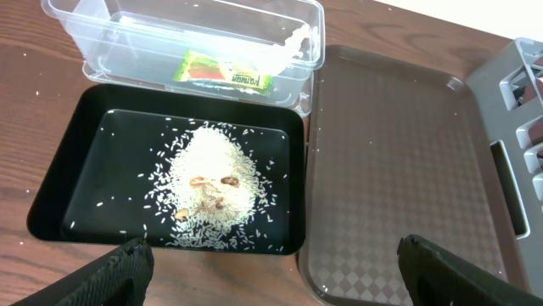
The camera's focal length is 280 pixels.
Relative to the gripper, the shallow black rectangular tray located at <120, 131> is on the left.
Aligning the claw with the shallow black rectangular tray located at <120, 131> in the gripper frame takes 20 centimeters left and 6 centimeters down.
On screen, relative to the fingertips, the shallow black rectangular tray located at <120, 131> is higher.
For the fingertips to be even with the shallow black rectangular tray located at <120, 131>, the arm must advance 26 centimeters.
